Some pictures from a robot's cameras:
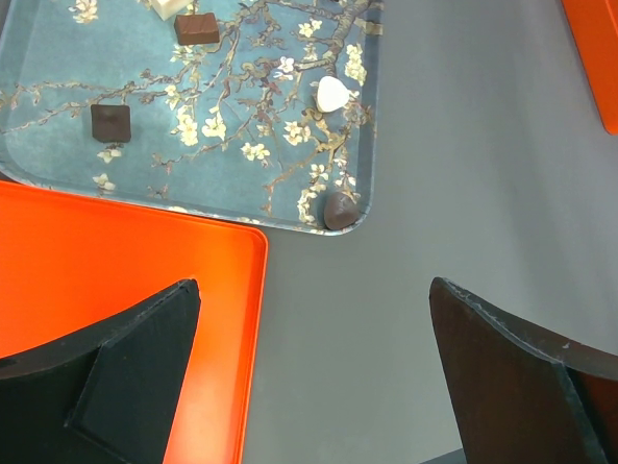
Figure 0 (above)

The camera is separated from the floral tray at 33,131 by 12 inches.
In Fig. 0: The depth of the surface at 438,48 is 18 inches.
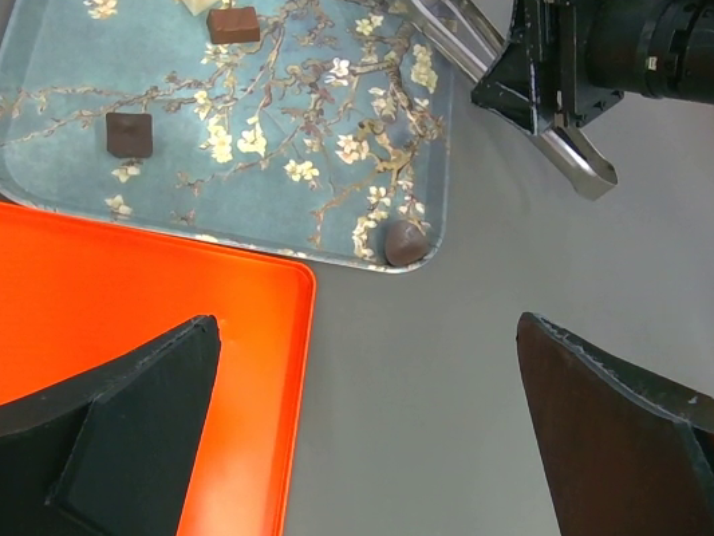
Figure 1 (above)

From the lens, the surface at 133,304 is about 13 inches away.
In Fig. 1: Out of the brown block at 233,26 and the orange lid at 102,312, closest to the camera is the orange lid.
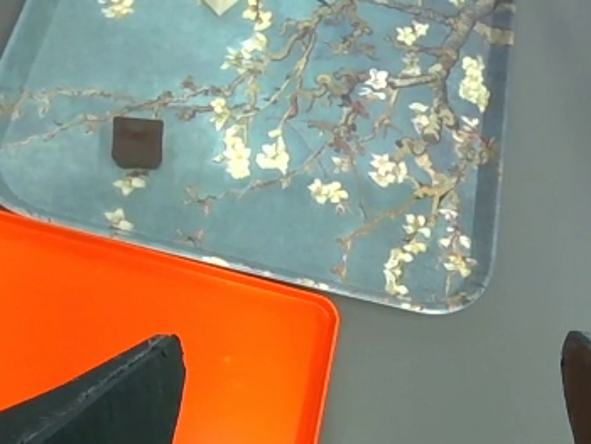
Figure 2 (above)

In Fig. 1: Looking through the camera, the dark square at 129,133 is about 13 inches away.
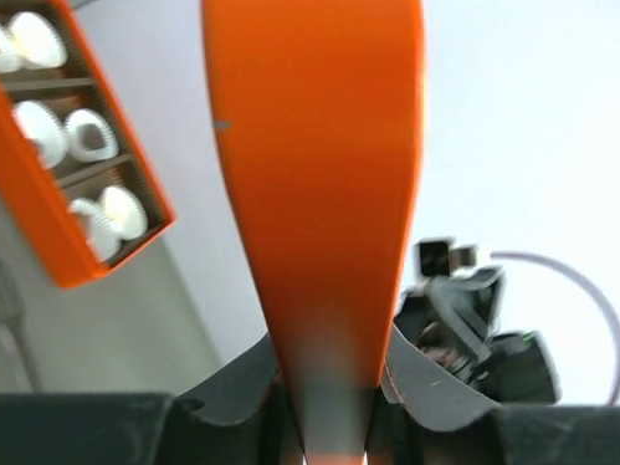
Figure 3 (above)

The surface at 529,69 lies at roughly 26 inches from the camera.
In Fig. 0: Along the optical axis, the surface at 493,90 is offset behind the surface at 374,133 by 3 inches.
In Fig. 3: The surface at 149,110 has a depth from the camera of 31 inches.
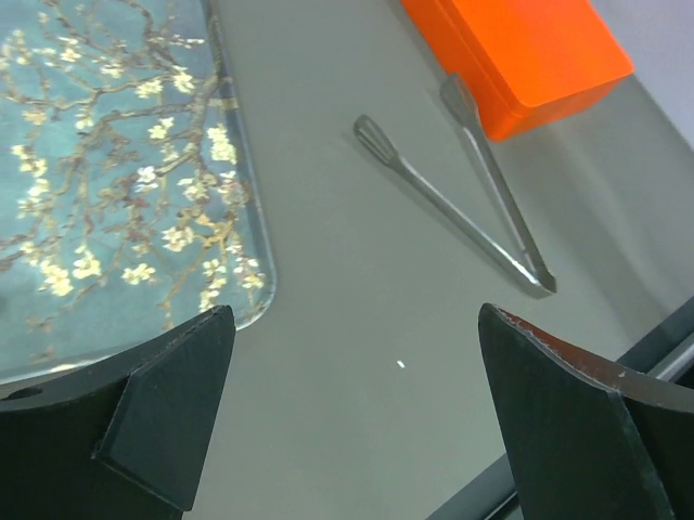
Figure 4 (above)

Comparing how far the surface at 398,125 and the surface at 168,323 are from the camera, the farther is the surface at 398,125.
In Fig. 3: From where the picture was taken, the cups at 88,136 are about 25 inches away.
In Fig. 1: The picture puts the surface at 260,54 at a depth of 15 inches.
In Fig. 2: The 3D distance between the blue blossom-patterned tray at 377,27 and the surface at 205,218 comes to 7 inches.
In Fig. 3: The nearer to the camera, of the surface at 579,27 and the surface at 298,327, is the surface at 298,327.
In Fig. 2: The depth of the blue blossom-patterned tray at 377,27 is 18 inches.
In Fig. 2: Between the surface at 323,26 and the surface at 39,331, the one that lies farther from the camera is the surface at 323,26.
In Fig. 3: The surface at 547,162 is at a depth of 27 inches.
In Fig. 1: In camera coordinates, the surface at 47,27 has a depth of 13 inches.
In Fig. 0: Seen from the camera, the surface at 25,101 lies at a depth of 12 inches.
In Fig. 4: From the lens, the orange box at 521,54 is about 19 inches away.
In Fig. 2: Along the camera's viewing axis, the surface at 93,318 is 14 inches out.
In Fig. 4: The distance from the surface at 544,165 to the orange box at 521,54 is 5 inches.
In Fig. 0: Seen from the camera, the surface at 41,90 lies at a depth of 12 inches.
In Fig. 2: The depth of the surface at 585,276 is 17 inches.
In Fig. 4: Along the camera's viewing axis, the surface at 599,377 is 3 inches out.
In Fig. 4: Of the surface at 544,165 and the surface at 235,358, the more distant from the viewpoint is the surface at 544,165.
